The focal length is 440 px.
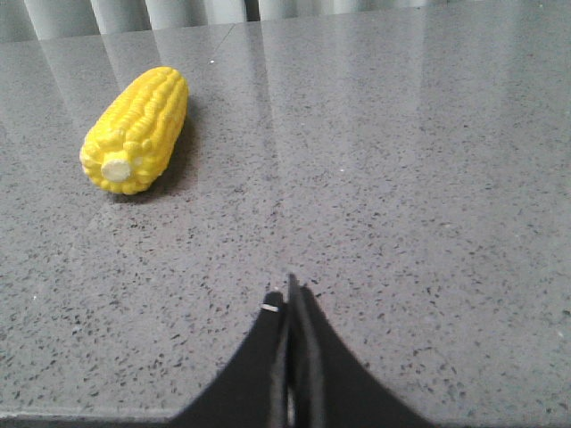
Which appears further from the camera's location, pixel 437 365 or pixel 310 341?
pixel 437 365

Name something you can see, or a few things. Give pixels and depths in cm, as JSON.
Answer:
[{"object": "table", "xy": [401, 178], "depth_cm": 26.4}]

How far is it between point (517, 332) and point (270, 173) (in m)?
0.167

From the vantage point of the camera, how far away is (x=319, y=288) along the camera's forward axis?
19.5 cm

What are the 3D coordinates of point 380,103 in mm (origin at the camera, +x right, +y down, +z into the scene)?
(81, -82, 363)

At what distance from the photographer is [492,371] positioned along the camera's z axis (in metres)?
0.154

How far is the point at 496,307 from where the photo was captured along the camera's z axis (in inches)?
6.99

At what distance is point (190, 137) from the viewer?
345mm

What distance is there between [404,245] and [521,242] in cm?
5.3

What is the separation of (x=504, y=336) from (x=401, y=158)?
0.470 feet

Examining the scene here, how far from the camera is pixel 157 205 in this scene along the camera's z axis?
267mm

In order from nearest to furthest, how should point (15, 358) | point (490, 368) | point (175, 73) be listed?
1. point (490, 368)
2. point (15, 358)
3. point (175, 73)

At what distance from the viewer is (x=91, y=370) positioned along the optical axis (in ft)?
0.562

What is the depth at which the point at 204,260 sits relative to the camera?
21.9cm

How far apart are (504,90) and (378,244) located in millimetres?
226

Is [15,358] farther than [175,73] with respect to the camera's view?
No

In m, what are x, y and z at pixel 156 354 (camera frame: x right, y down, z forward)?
(-0.050, 0.060, 0.174)

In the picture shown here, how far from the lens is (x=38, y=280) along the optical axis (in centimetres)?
22.0
